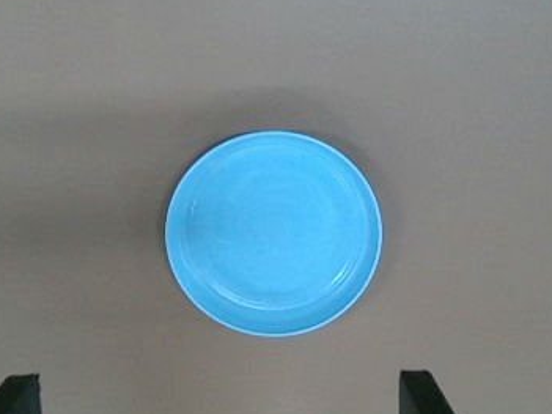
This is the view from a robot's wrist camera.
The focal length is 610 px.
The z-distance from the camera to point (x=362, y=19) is 20.7 in.
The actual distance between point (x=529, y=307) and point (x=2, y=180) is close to 20.5 in.
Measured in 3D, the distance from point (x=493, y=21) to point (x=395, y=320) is 11.6 in.
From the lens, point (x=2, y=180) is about 22.3 in away.
